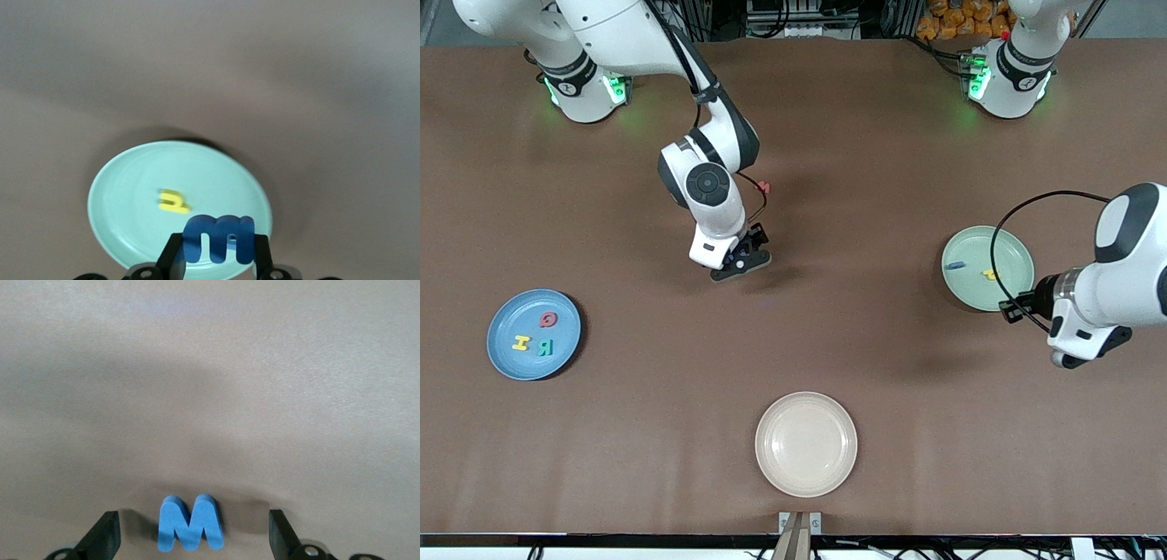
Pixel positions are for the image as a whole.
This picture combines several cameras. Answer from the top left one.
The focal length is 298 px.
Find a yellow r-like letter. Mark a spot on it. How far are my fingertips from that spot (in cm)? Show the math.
Where the fingertips would meet: pixel (218, 259), depth ≈ 16.4 cm
Yellow r-like letter: pixel (173, 203), depth ≈ 33.5 cm
Ahead = object depth - fingertip depth = 33.5 - 16.4 = 17.1 cm
Right of the fingertips ≈ -6.2 cm
Down from the fingertips ≈ 0.1 cm
Total distance = √(ahead² + right² + down²) = √(17.1² + (-6.2)² + 0.1²) = 18.2 cm
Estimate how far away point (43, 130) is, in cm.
31.2
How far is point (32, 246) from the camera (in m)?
0.385
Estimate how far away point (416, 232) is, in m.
0.358
